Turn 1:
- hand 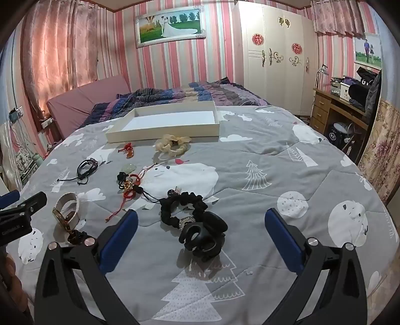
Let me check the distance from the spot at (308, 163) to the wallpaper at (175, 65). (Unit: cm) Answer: around 299 centimetres
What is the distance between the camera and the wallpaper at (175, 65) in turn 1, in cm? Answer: around 249 centimetres
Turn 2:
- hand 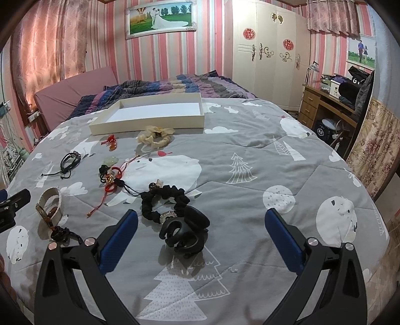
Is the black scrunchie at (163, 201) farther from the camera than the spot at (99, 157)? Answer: no
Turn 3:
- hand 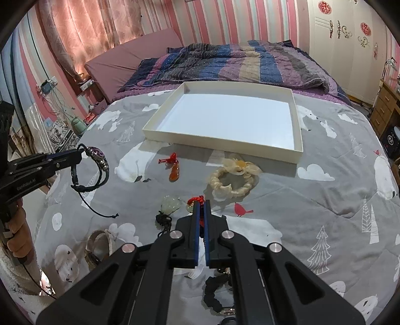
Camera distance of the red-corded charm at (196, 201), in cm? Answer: around 12 centimetres
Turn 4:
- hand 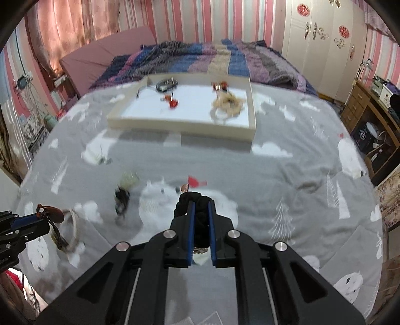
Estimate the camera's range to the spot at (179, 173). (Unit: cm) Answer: around 25 centimetres
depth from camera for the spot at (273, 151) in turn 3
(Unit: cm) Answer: around 24 centimetres
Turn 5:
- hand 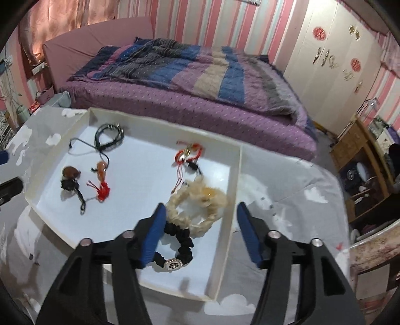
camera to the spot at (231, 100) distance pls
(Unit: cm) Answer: around 85 centimetres
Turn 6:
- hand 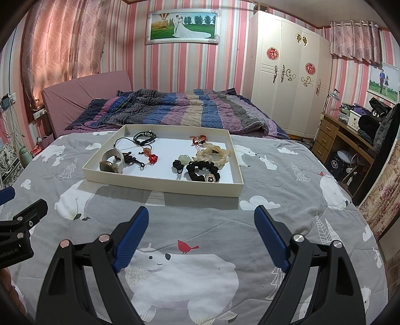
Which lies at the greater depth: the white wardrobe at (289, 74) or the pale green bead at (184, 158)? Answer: the white wardrobe
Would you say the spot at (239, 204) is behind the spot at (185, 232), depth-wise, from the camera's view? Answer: yes
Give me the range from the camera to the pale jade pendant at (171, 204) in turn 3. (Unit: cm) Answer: around 24 centimetres
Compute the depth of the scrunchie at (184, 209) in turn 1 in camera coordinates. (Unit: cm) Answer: around 21 centimetres
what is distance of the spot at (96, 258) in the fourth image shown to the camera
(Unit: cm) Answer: around 16 centimetres
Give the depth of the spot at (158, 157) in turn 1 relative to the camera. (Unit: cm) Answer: around 32 centimetres
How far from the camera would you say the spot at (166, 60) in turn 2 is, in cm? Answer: around 238 centimetres
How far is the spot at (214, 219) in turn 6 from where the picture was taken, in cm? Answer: around 23 centimetres
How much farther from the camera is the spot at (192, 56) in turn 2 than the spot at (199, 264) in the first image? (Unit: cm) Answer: 224 centimetres
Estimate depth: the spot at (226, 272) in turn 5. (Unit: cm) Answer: around 17 centimetres
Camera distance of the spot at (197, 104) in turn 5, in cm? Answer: around 84 centimetres
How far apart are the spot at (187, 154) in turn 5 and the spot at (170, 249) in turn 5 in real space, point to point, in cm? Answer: around 16 centimetres
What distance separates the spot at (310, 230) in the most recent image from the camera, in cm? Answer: around 21 centimetres
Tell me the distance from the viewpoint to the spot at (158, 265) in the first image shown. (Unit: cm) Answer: around 14 centimetres
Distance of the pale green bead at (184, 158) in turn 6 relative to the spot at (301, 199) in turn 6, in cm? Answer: around 28 centimetres
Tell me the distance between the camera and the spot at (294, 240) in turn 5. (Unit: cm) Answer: around 20 centimetres
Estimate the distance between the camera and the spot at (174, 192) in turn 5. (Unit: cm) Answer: around 22 centimetres
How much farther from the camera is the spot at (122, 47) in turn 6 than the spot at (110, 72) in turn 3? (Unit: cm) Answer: 79 centimetres
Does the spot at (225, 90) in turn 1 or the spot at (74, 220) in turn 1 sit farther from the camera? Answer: the spot at (225, 90) in turn 1
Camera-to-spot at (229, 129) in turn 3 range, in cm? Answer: around 32 centimetres
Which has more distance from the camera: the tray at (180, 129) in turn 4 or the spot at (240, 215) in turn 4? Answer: the tray at (180, 129) in turn 4
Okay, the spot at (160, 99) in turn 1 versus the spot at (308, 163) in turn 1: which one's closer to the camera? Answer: the spot at (308, 163) in turn 1
